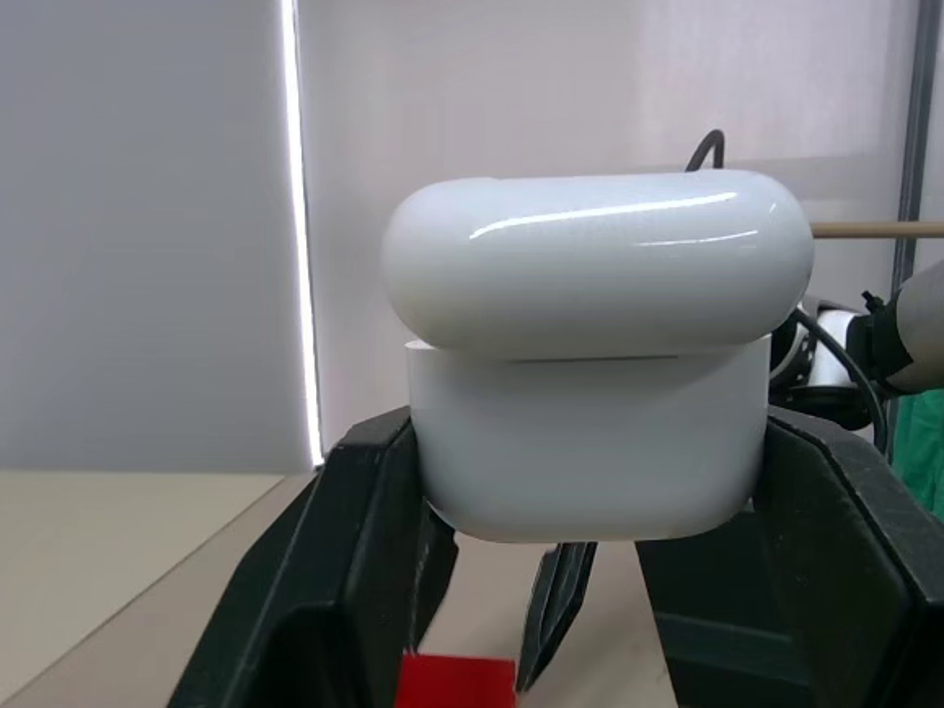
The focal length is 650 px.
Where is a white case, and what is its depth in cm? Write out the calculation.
Location: (595, 353)
Edges: (594, 177), (607, 541)
Span in the image = sqrt((607 - 594)**2 + (541 - 177)**2) = 364 px
Physical span ~ 4.8 cm
Depth = focal length * physical span / span in the image = 650 * 4.8 / 364 = 8.6 cm
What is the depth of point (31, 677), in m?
0.361
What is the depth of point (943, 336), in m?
0.311
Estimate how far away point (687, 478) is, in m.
0.086
